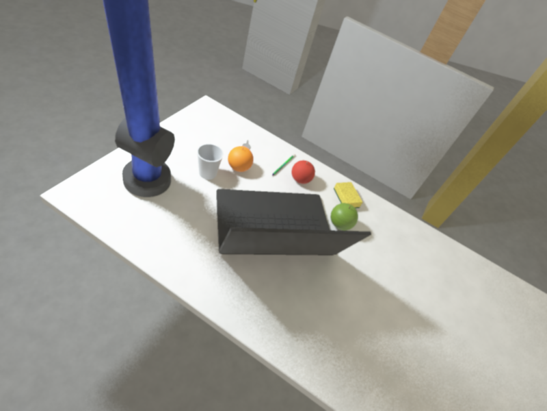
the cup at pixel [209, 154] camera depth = 43.2 inches
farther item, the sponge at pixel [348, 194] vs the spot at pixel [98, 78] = the spot at pixel [98, 78]
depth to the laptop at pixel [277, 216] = 41.3 inches
